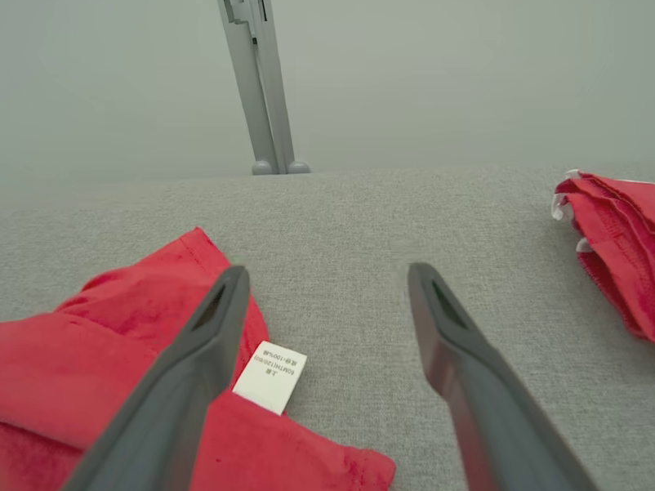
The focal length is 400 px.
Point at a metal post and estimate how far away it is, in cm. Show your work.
Location: (256, 58)
Edges: (233, 67), (279, 57)
Size in the image = sqrt((279 - 233)**2 + (67 - 57)**2) = 47 px
Physical size ~ 7.7 cm
Distance = focal length * physical size / size in the image = 400 * 7.7 / 47 = 65.5 cm
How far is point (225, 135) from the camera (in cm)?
72.3
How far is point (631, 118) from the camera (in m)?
0.603
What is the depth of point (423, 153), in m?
0.686
